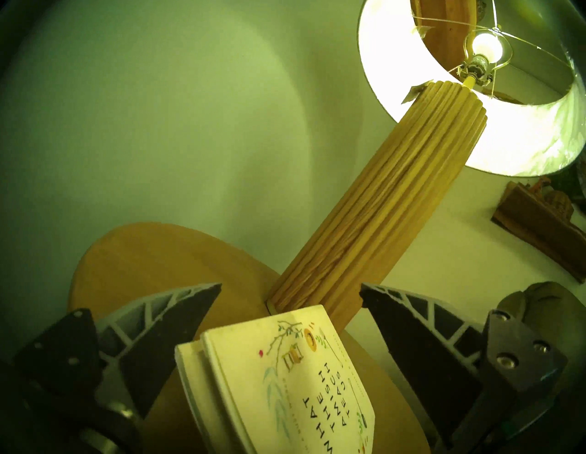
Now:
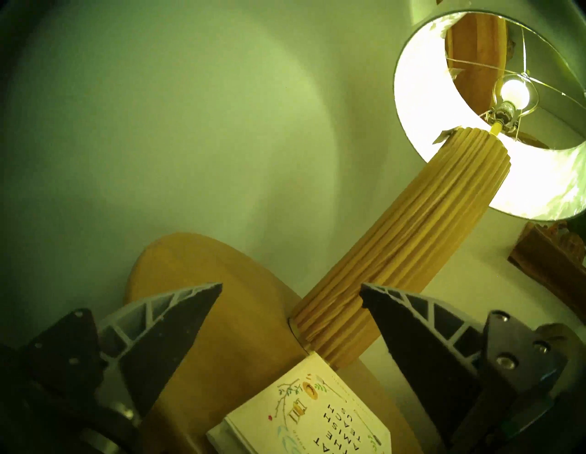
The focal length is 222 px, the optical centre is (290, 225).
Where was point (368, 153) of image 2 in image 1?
[340, 122]
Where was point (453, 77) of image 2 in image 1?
[422, 35]
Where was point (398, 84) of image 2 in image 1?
[362, 44]
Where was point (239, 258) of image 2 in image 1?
[211, 243]
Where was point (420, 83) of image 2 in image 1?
[386, 42]
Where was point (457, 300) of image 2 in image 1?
[441, 263]
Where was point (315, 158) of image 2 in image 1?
[283, 130]
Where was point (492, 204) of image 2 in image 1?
[469, 163]
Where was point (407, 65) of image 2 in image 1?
[370, 23]
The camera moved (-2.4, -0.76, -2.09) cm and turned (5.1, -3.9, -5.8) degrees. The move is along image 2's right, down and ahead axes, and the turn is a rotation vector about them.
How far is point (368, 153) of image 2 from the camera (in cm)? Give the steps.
Match in image 1: (340, 122)
Lens distortion: small
Without the rotation = (340, 122) rotated by (-5.1, 3.9, 5.8) degrees = (363, 150)
Disparity in x = 363 - 368 = -5 px, too small to triangulate
Depth by eye ≈ 74.8 cm
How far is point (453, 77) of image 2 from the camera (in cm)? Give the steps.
Match in image 1: (422, 35)
Lens distortion: too large to triangulate
Depth by eye ≈ 51.0 cm
